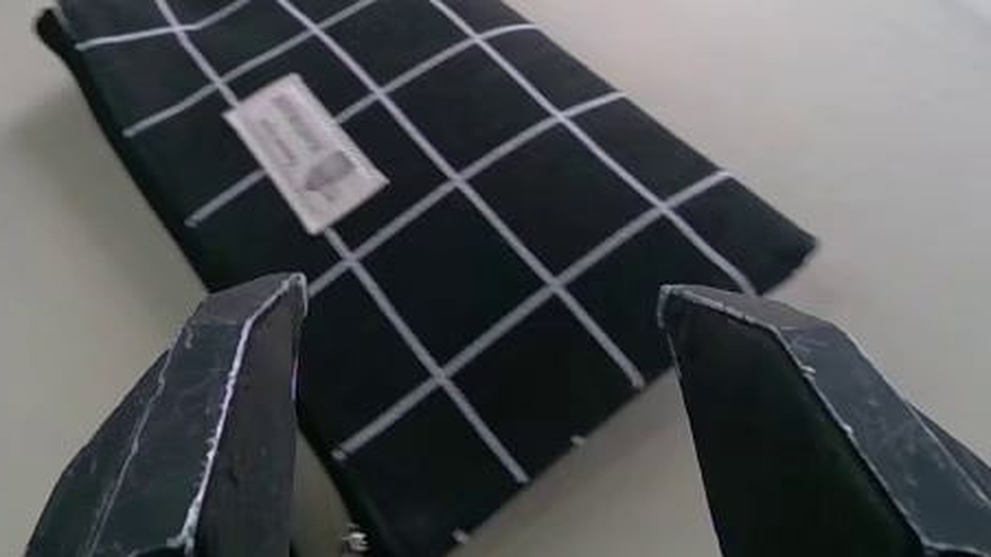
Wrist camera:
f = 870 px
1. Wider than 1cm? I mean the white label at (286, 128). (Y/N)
Y
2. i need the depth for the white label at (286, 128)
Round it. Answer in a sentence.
The camera is separated from the white label at (286, 128) by 26cm.
